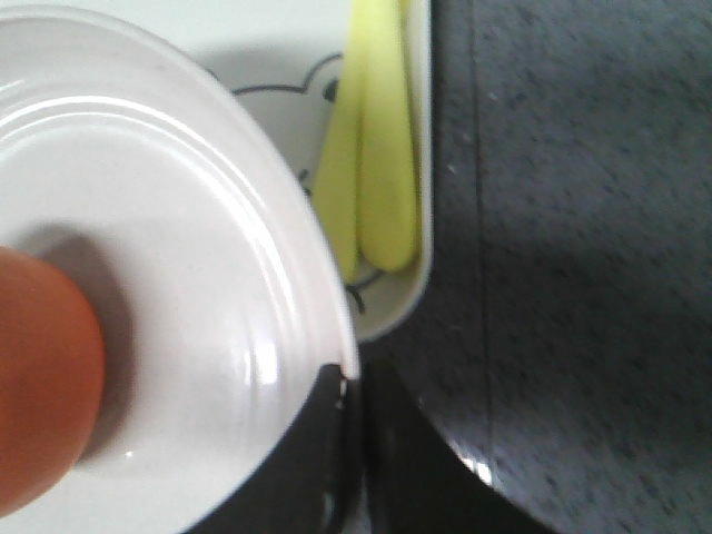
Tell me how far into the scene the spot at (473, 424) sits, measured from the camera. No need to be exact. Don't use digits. twenty centimetres
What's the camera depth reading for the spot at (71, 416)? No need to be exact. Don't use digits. fourteen centimetres
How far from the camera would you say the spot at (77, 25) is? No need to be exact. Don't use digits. thirteen centimetres
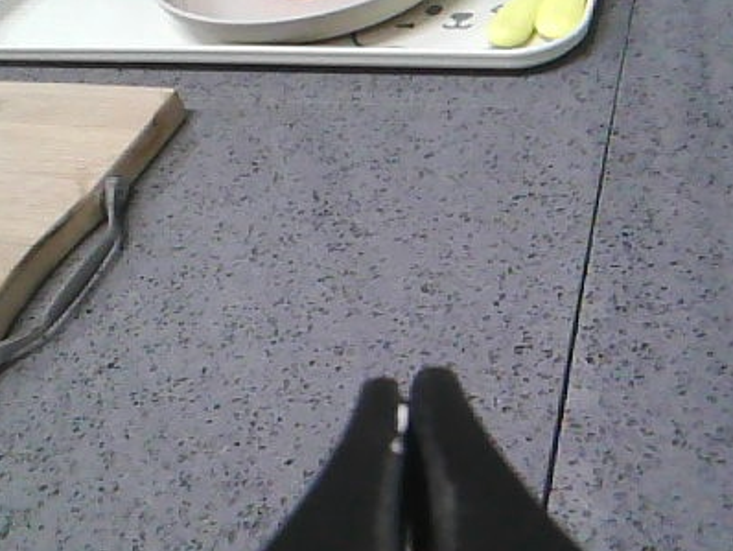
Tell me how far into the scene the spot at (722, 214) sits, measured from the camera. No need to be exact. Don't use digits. thirty-four centimetres
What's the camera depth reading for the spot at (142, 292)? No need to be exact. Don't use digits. thirty-seven centimetres
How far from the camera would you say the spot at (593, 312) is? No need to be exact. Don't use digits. thirty-two centimetres
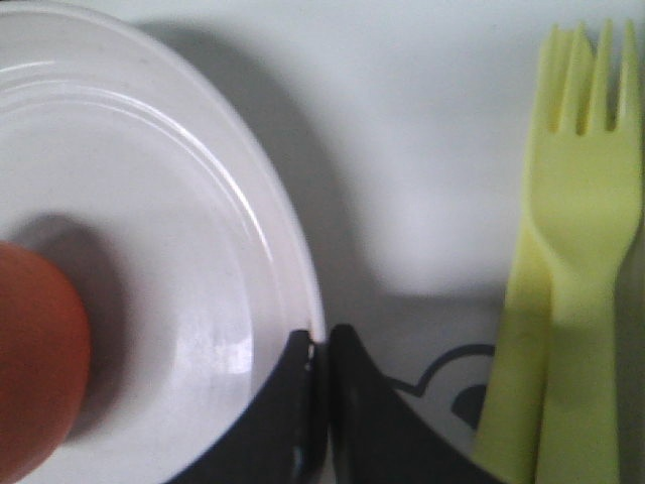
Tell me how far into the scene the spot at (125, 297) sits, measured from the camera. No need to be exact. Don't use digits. fifteen centimetres
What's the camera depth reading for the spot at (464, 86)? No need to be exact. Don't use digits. fourteen centimetres
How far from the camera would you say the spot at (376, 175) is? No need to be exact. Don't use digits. fourteen centimetres
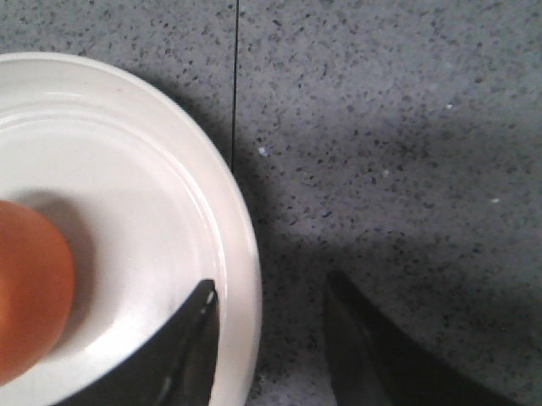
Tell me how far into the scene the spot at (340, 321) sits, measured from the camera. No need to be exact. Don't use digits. nine centimetres
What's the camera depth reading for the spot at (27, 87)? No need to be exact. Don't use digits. nineteen centimetres
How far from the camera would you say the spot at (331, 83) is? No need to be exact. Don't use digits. nineteen centimetres
